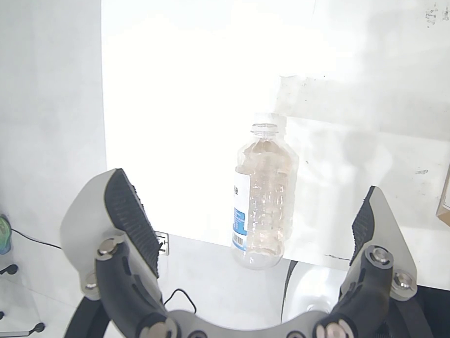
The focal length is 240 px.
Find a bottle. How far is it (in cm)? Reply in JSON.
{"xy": [265, 163], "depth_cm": 22.6}
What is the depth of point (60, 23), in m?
0.95
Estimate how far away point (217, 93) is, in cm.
29.6
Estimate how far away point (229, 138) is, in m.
0.31
